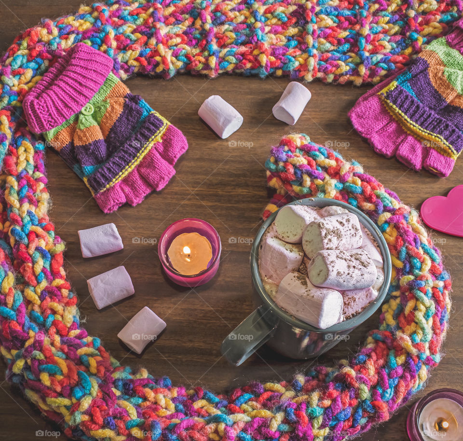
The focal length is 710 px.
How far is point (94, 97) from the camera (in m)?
0.578
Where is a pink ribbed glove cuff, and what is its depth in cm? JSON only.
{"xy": [66, 87], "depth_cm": 56.5}
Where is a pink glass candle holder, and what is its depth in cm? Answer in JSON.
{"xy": [190, 228], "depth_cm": 55.0}
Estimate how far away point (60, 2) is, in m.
0.622
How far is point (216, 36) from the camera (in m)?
0.595
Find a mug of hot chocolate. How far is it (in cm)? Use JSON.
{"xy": [312, 279], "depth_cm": 43.6}
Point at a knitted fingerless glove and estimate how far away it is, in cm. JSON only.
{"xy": [103, 128], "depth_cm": 57.7}
